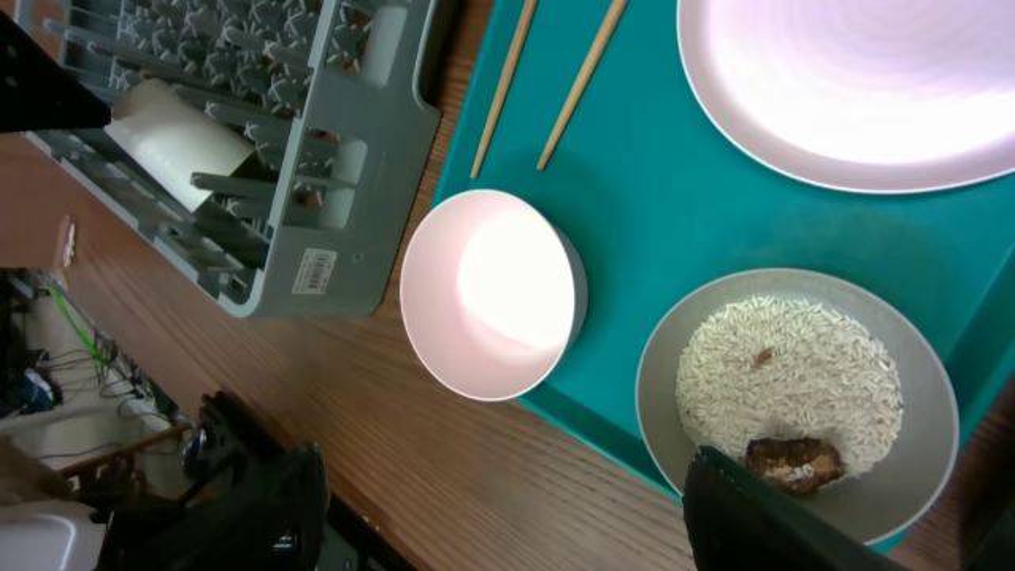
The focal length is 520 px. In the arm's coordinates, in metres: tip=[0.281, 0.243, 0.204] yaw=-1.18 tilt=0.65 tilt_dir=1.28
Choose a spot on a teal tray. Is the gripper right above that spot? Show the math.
Teal tray: at (674, 213)
Going straight down, the gripper lands at: (699, 339)
Error right in the picture ~ -0.017 m
Error up in the picture ~ 0.067 m
Picture right, in the arm's axes = (cos(yaw), sin(yaw)) = (cos(-1.18), sin(-1.18)) = (0.381, -0.925)
Picture up, in the arm's axes = (-sin(yaw), cos(yaw)) = (0.925, 0.381)
Move = error right * picture right + error up * picture up = -0.017 * (0.381, -0.925) + 0.067 * (0.925, 0.381) = (0.055, 0.041) m
Goal = tip + move = (0.281, 0.243) + (0.055, 0.041) = (0.336, 0.284) m
Length of the move = sqrt(0.055**2 + 0.041**2) = 0.069 m
Lined up (within 0.02 m)? 0.069 >= 0.02, so no
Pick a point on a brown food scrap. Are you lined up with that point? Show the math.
Brown food scrap: at (798, 465)
Going straight down, the gripper lands at: (699, 339)
Error right in the picture ~ 0.048 m
Error up in the picture ~ -0.050 m
Picture right, in the arm's axes = (cos(yaw), sin(yaw)) = (cos(-1.18), sin(-1.18)) = (0.381, -0.925)
Picture up, in the arm's axes = (-sin(yaw), cos(yaw)) = (0.925, 0.381)
Move = error right * picture right + error up * picture up = 0.048 * (0.381, -0.925) + (-0.050) * (0.925, 0.381) = (-0.028, -0.063) m
Goal = tip + move = (0.281, 0.243) + (-0.028, -0.063) = (0.253, 0.180) m
Length of the move = sqrt((-0.028)**2 + (-0.063)**2) = 0.069 m
Lined up (within 0.02 m)? 0.069 >= 0.02, so no
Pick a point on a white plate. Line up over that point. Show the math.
White plate: at (854, 89)
Going straight down, the gripper lands at: (699, 339)
Error right in the picture ~ 0.065 m
Error up in the picture ~ 0.120 m
Picture right, in the arm's axes = (cos(yaw), sin(yaw)) = (cos(-1.18), sin(-1.18)) = (0.381, -0.925)
Picture up, in the arm's axes = (-sin(yaw), cos(yaw)) = (0.925, 0.381)
Move = error right * picture right + error up * picture up = 0.065 * (0.381, -0.925) + 0.120 * (0.925, 0.381) = (0.136, -0.014) m
Goal = tip + move = (0.281, 0.243) + (0.136, -0.014) = (0.417, 0.229) m
Length of the move = sqrt(0.136**2 + (-0.014)**2) = 0.137 m
Lined up before moving (within 0.02 m)? 0.137 >= 0.02, so no
